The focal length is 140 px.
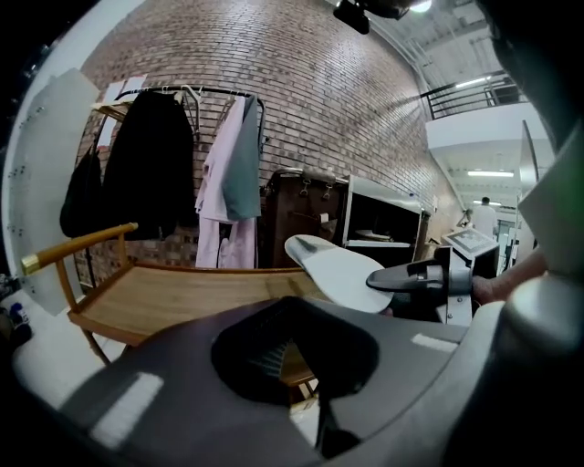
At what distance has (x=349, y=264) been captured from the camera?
0.242 metres

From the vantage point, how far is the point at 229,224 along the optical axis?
1.857 feet

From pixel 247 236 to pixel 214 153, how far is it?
33.5 centimetres

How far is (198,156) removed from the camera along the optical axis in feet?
2.329

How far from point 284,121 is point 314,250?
3.373ft

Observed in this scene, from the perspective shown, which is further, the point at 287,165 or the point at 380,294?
the point at 287,165

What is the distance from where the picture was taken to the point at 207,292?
30.5 cm

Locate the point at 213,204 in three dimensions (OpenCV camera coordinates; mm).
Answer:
(-249, -85, 399)

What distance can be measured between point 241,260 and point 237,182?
30.1 centimetres

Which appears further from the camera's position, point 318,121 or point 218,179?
point 318,121

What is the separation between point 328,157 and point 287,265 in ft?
3.078

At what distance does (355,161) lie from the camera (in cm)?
114.2

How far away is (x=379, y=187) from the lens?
0.628m

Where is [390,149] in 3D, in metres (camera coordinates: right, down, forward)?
(1.181, -0.999, 1.317)

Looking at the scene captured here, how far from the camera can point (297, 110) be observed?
0.873m

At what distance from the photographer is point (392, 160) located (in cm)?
135.9

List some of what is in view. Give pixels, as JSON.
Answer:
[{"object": "brick wall", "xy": [319, 91]}]
